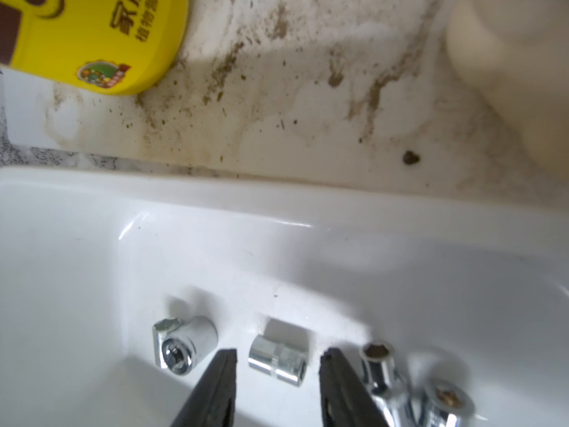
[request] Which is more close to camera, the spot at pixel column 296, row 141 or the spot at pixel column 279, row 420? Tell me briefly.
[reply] The spot at pixel column 296, row 141 is nearer the lens.
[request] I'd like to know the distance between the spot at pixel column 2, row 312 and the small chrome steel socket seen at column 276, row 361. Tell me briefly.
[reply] Best guess: 127mm.
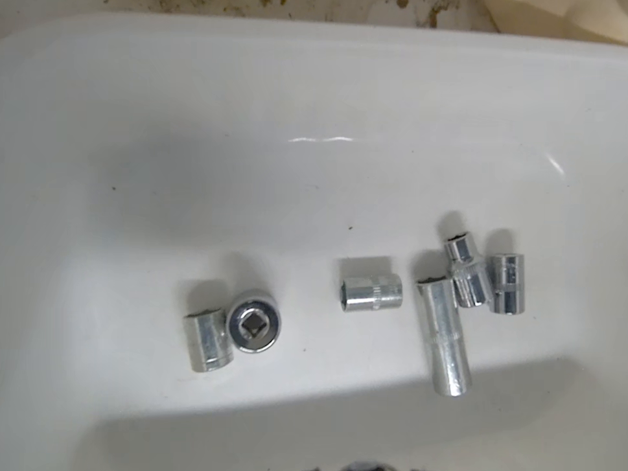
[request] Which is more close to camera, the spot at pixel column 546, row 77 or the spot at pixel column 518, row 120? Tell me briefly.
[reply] The spot at pixel column 546, row 77 is nearer the lens.
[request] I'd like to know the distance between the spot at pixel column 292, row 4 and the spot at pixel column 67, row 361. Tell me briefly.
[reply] Best guess: 151mm.
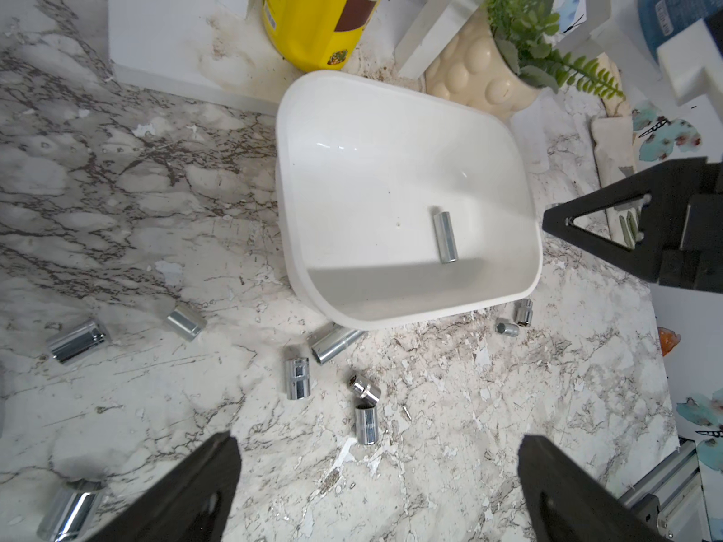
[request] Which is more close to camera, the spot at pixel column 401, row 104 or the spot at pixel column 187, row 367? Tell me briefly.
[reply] The spot at pixel column 187, row 367 is nearer the lens.
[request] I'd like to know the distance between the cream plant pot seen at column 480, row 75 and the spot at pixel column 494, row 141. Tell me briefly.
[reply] Best guess: 58mm.
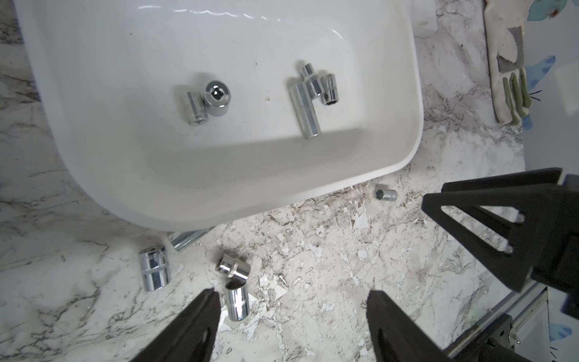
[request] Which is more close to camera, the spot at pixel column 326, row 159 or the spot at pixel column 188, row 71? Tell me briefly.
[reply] The spot at pixel column 188, row 71 is nearer the lens.
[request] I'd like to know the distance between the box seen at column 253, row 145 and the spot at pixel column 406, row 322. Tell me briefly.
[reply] Best guess: 156mm.
